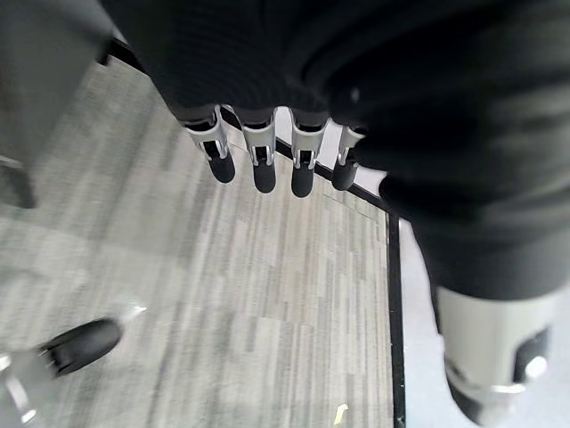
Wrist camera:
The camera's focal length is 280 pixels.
Operator: Which is the more distant of point (296, 333) and point (154, 204)? Reply in plain English.
Robot: Point (296, 333) is the farther one.
Operator: I need to know: is point (234, 285) nearer the camera than point (154, 373) is? Write 1 for yes and 0 for no.
Robot: 0
Operator: between point (365, 246) and point (254, 340) which is further from camera
Reply in plain English.
Robot: That would be point (365, 246).
Operator: Let me know the depth of point (508, 331). Reply in plain English.
Robot: Depth: 0.078 m.
